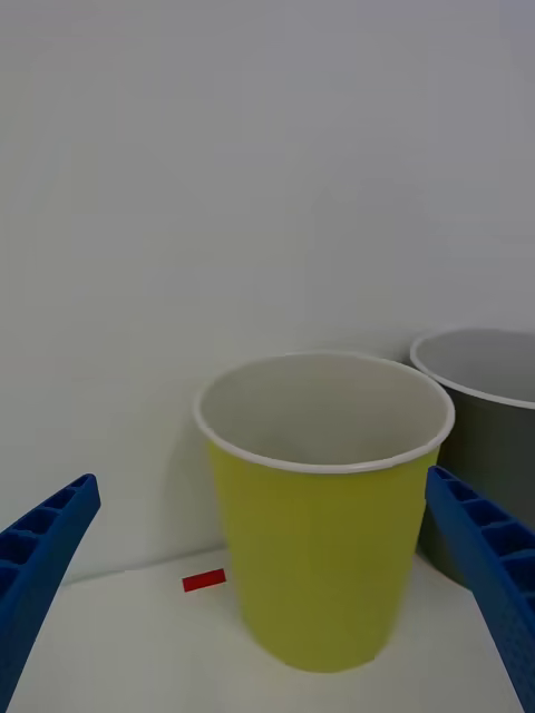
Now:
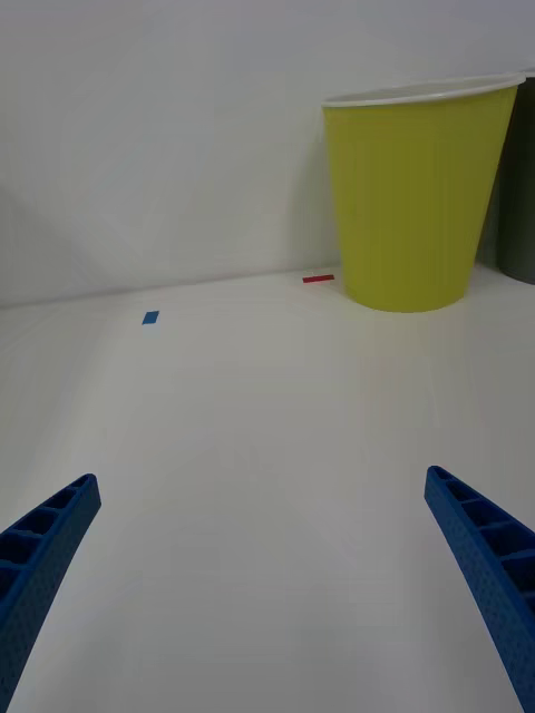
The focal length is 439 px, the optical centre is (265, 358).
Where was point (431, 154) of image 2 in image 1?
[363, 519]
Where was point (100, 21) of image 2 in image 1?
out of view
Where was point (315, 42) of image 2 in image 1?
[192, 309]
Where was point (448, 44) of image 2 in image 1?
[347, 311]
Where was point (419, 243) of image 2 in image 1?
[349, 603]
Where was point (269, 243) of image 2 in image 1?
[137, 531]
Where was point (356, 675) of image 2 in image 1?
out of view
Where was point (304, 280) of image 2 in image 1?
[185, 583]
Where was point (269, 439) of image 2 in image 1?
out of view
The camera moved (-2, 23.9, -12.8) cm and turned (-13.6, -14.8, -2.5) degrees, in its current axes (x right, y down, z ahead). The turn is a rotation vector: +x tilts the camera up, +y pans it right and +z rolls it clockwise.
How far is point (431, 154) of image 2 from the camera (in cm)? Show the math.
Match in image 1: (363, 519)
Lens distortion: small
Without the rotation = (363, 519) rotated by (13.6, 14.8, 2.5) degrees = (477, 424)
Disparity in y = 424 − 154 = 270 px
Pixels from centre = 424 − 358 = 66 px
Depth = (focal length × move down − pixels from centre × move ahead) ÷ disparity = (439 × 23.9 − 66 × (-12.8)) ÷ 270 = (10492.1 − (-844.8)) ÷ 270 = 11336.9 ÷ 270 = 42.0 cm
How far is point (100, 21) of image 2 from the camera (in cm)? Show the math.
Match in image 1: out of view, so can't triangulate
Depth by eye ≈ 50.8 cm
